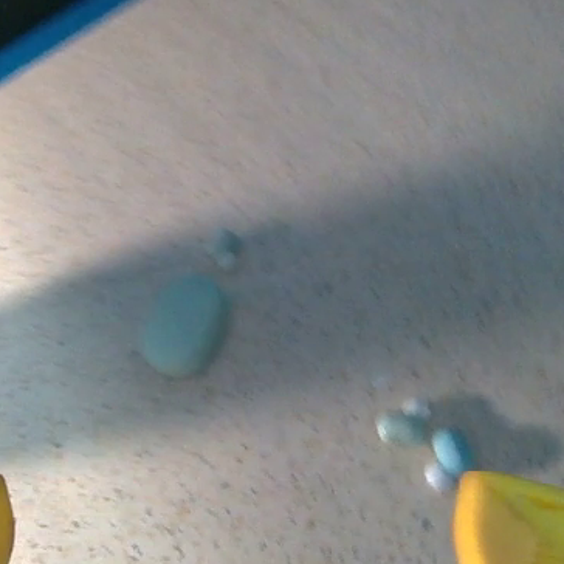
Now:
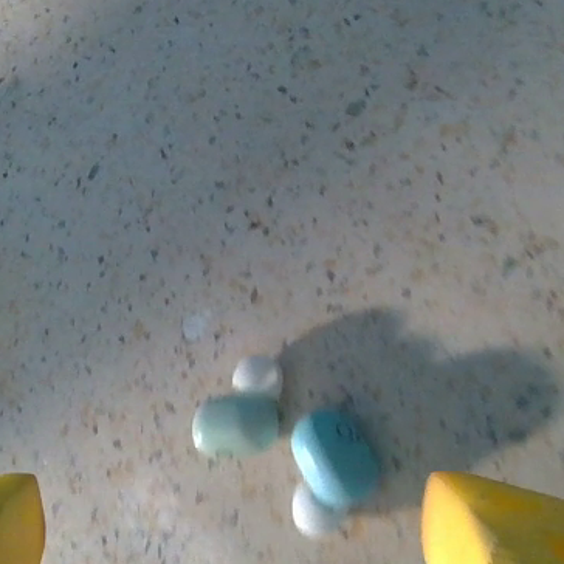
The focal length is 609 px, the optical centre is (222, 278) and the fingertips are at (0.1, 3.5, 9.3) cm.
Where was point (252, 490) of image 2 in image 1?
[397, 467]
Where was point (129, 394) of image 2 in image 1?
[329, 405]
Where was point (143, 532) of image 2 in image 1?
[323, 479]
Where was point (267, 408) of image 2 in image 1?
[418, 425]
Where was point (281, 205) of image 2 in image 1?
[440, 338]
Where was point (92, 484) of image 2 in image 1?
[293, 447]
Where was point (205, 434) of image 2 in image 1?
[387, 426]
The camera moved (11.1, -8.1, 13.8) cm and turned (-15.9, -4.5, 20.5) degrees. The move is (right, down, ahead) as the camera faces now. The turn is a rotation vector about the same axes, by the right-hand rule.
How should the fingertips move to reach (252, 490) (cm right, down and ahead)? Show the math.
In image 1: (397, 467)
Lens distortion: small
With the camera's turn undone = (397, 467) rotated by (15.9, 4.5, -20.5) degrees = (469, 218)
Shift in y = 218 − 490 = -272 px
Pixels from centre = 218 − 278 = -60 px
Depth = (focal length × move down − pixels from centre × move ahead) ÷ shift = (609 × (-8.1) − (-60) × 13.8) ÷ (-272) = (-4932.9 − (-828)) ÷ (-272) = -4104.9 ÷ (-272) = 15.1 cm
Right of the camera = (x − centre x) × depth ÷ focal length = (252 − 222) × 15.1 ÷ 609 = 0.7 cm
Down from the camera = (y − centre y) × depth ÷ focal length = (490 − 278) × 15.1 ÷ 609 = 5.3 cm
From the fingertips = (right, down, depth) − fingertips = (0.7, 5.3, 15.1) − (0.1, 3.5, 9.3) = (0.6, 1.8, 5.8) cm
Between the fingers? no
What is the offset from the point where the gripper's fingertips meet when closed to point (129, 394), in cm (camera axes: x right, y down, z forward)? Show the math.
In image 1: (329, 405)
Lens distortion: small
With the camera's turn undone = (329, 405) rotated by (15.9, 4.5, -20.5) degrees = (385, 184)
Shift in x = 385 − 129 = 256 px
Pixels from centre = 385 − 222 = 163 px
Depth = (focal length × move right − pixels from centre × move ahead) ÷ shift = (609 × 11.1 − 163 × 13.8) ÷ 256 = (6759.9 − 2249.4) ÷ 256 = 4510.5 ÷ 256 = 17.6 cm
Right of the camera = (x − centre x) × depth ÷ focal length = (129 − 222) × 17.6 ÷ 609 = -2.7 cm
Down from the camera = (y − centre y) × depth ÷ focal length = (394 − 278) × 17.6 ÷ 609 = 3.4 cm
From the fingertips = (right, down, depth) − fingertips = (-2.7, 3.4, 17.6) − (0.1, 3.5, 9.3) = (-2.8, -0.1, 8.3) cm
Between the fingers? no
